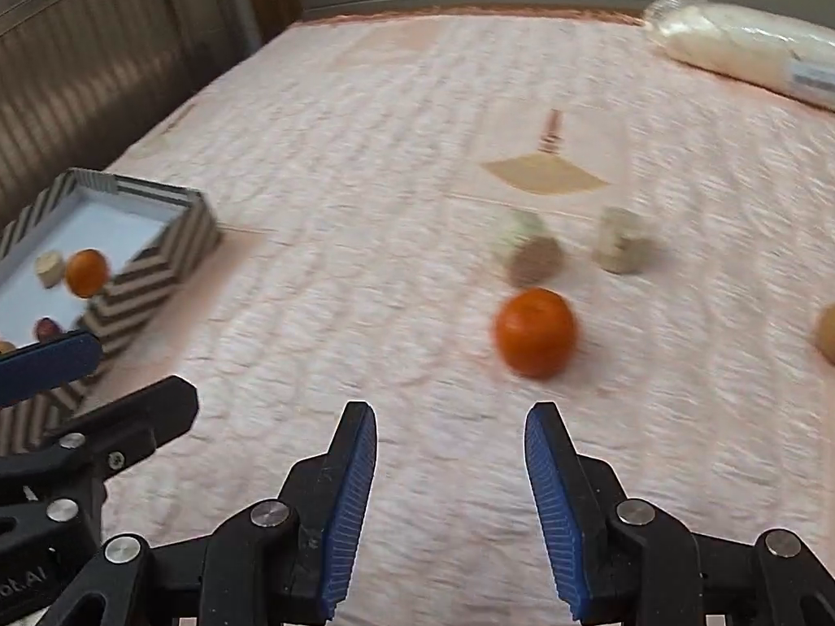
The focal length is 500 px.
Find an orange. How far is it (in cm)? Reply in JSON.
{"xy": [535, 332], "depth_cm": 18.3}
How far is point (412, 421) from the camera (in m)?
0.191
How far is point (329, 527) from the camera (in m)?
0.075
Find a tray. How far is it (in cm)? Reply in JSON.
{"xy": [83, 207], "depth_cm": 36.1}
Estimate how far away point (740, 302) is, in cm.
20.4
